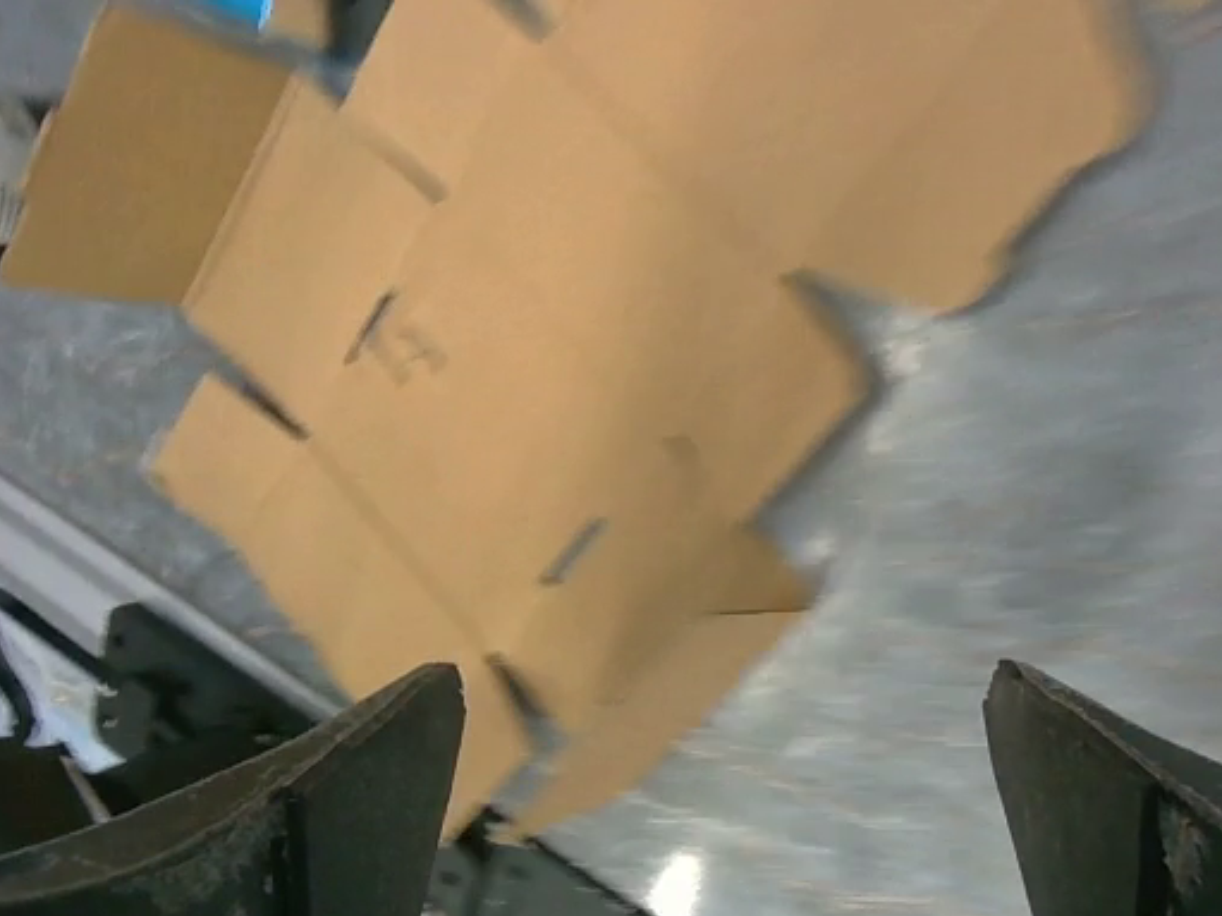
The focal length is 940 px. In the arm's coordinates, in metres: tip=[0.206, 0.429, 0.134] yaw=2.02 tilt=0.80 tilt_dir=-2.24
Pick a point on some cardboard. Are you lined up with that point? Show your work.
Cardboard: pixel (508, 276)
Spot straight below the gripper: (902, 570)
Offset right in the picture: about -0.122 m
Offset up in the picture: about 0.085 m
Picture right, in the arm's axes = (cos(yaw), sin(yaw)) = (cos(2.02), sin(2.02)) = (-0.434, 0.901)
Picture up, in the arm's axes = (-sin(yaw), cos(yaw)) = (-0.901, -0.434)
Move = offset right * picture right + offset up * picture up = -0.122 * (-0.434, 0.901) + 0.085 * (-0.901, -0.434) = (-0.024, -0.147) m
Goal = tip + move = (0.206, 0.429) + (-0.024, -0.147) = (0.182, 0.282) m
Distance to move = sqrt((-0.024)^2 + (-0.147)^2) = 0.149 m
Lined up (within 0.02 m)? 0.149 >= 0.02, so no
